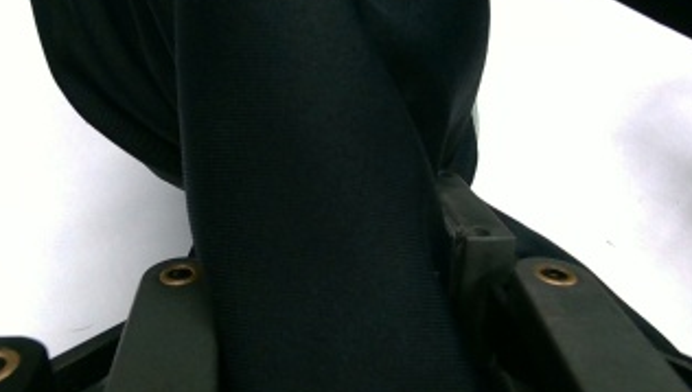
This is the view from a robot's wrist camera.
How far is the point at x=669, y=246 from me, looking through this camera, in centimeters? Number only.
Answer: 24.2
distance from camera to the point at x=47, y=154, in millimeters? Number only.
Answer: 186
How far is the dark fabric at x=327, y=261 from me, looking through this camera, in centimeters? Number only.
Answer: 6.6
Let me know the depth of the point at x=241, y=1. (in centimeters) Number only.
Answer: 6.6
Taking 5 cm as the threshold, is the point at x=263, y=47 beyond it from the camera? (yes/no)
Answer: yes
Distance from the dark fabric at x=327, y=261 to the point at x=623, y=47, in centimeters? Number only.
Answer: 40.4
